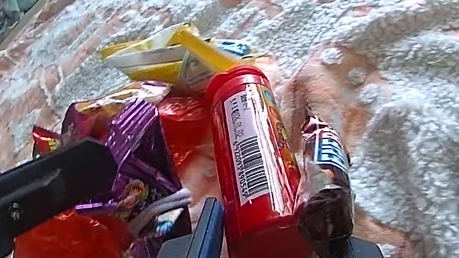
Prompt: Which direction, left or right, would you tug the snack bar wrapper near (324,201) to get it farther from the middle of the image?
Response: right

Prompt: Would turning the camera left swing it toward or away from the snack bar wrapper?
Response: away from

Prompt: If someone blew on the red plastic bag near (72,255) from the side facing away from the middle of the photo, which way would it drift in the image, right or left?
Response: right

